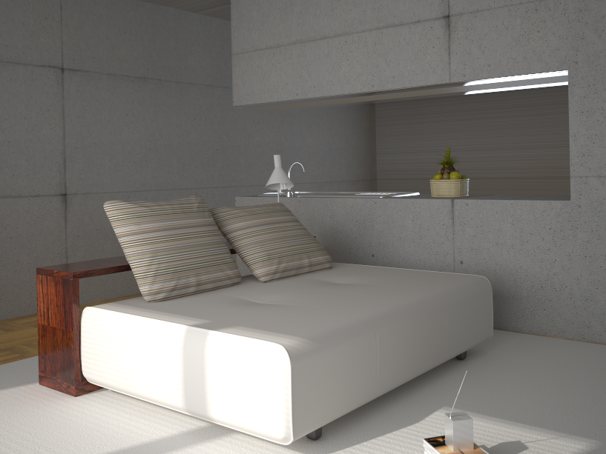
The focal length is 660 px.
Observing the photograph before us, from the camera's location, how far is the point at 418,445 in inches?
122

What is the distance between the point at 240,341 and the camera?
306 centimetres

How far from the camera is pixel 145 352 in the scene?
3.49 meters

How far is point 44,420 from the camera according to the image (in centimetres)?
356

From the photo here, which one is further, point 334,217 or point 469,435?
point 334,217

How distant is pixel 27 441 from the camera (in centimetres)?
329

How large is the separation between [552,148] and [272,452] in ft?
23.0

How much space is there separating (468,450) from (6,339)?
12.8ft

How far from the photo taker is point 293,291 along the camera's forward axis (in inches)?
164

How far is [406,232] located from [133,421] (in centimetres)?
291

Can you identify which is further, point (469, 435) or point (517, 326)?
point (517, 326)

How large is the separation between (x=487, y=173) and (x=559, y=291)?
4.78m

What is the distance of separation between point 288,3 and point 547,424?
4519mm

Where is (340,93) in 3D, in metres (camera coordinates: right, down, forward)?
(0.34, -1.23, 5.94)

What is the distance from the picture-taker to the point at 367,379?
3351 millimetres

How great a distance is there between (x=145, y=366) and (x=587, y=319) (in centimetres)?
311

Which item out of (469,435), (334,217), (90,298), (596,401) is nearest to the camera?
(469,435)

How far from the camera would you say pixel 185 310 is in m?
3.67

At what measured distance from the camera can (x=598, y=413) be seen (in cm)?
341

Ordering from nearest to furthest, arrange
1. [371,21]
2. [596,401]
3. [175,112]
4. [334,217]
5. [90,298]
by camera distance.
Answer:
[596,401]
[371,21]
[334,217]
[90,298]
[175,112]

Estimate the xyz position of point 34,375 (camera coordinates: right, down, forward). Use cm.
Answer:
(-172, 94, 434)

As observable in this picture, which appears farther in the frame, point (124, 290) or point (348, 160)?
point (348, 160)

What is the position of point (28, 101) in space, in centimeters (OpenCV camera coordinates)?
(-254, -116, 605)
